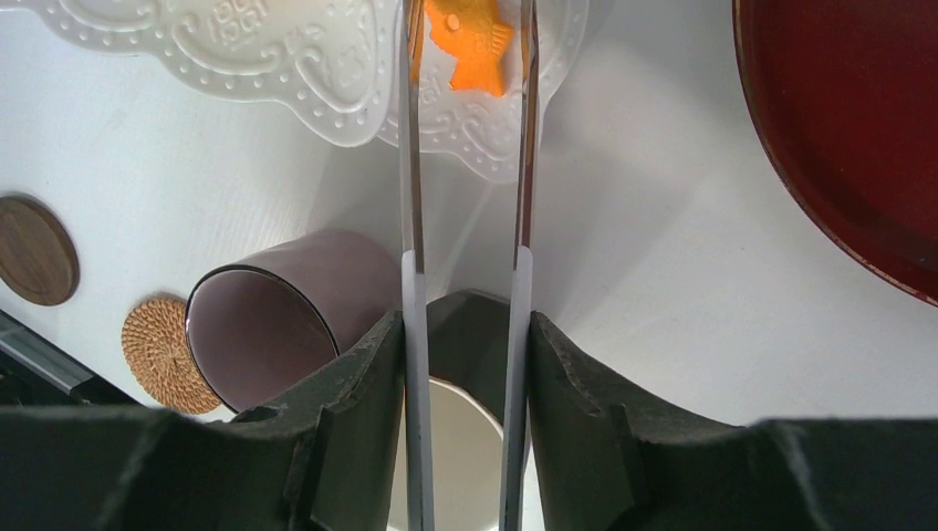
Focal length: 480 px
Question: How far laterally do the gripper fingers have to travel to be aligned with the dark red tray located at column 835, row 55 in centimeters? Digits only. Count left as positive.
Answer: -15.3

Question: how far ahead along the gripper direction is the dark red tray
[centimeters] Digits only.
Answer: 11.0

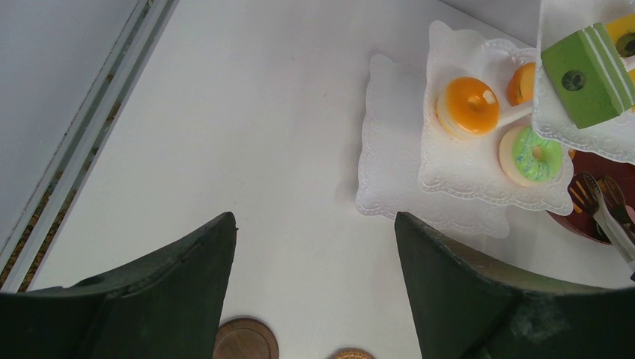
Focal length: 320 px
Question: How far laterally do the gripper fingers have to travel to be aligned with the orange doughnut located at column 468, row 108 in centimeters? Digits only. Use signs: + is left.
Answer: -15.7

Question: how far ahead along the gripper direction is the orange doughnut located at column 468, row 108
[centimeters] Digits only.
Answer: 18.7

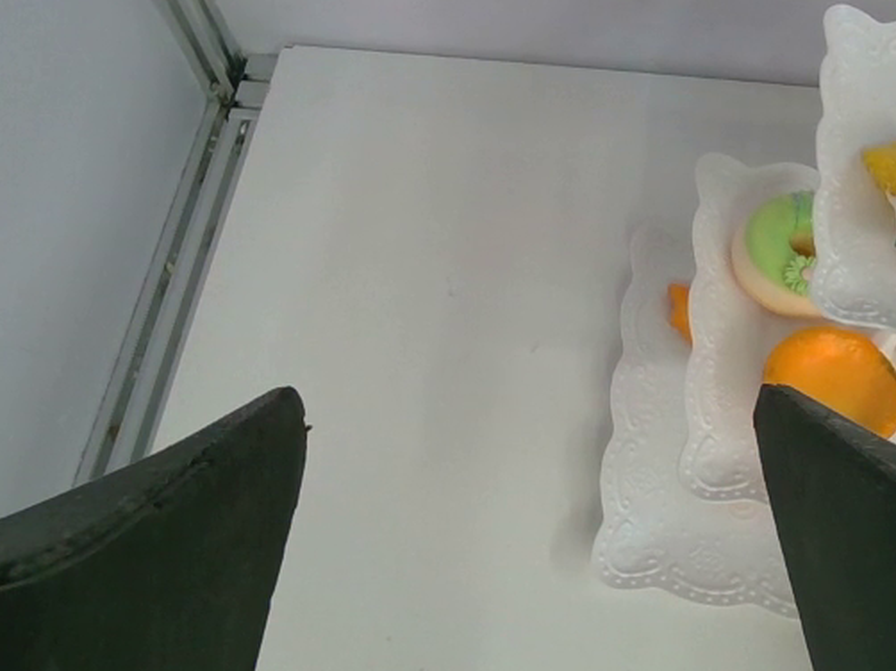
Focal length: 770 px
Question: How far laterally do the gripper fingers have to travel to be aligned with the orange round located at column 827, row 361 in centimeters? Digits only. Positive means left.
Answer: -13.4

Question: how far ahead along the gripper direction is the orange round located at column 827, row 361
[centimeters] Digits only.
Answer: 12.4

